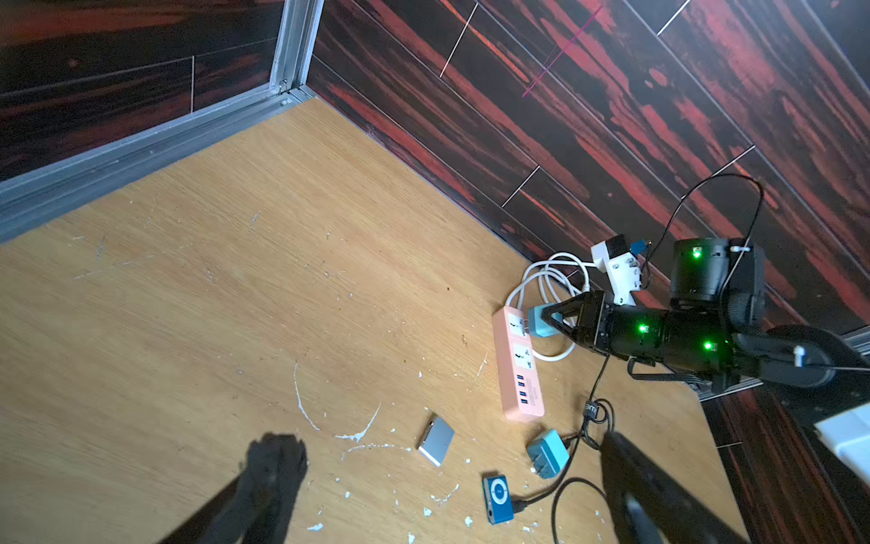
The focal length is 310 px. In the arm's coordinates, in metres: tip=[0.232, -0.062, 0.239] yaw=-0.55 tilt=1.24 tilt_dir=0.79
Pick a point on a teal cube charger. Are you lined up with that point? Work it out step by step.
Teal cube charger: at (548, 452)
Going straight down, the gripper lands at: (284, 510)
Offset right in the picture ≈ 0.288 m
Offset up in the picture ≈ 0.065 m
Picture right, in the arm's axes = (cos(yaw), sin(yaw)) = (cos(-0.55), sin(-0.55)) = (0.853, -0.523)
Picture up, in the arm's axes = (-sin(yaw), cos(yaw)) = (0.523, 0.853)
Move = offset right · picture right + offset up · picture up = 0.288 · (0.853, -0.523) + 0.065 · (0.523, 0.853) = (0.280, -0.095) m
Target = tip + move = (0.232, -0.062) + (0.280, -0.095) = (0.512, -0.157) m
Distance to move = √(0.280² + (-0.095)²) = 0.296 m
Lined up (within 0.02 m)? 0.296 ≥ 0.02, so no
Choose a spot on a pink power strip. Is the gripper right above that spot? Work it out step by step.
Pink power strip: at (514, 359)
Going straight down, the gripper lands at: (284, 510)
Offset right in the picture ≈ 0.248 m
Offset up in the picture ≈ 0.171 m
Picture right, in the arm's axes = (cos(yaw), sin(yaw)) = (cos(-0.55), sin(-0.55)) = (0.853, -0.523)
Picture up, in the arm's axes = (-sin(yaw), cos(yaw)) = (0.523, 0.853)
Move = offset right · picture right + offset up · picture up = 0.248 · (0.853, -0.523) + 0.171 · (0.523, 0.853) = (0.301, 0.016) m
Target = tip + move = (0.232, -0.062) + (0.301, 0.016) = (0.533, -0.046) m
Distance to move = √(0.301² + 0.016²) = 0.301 m
Lined up (within 0.02 m)? 0.301 ≥ 0.02, so no
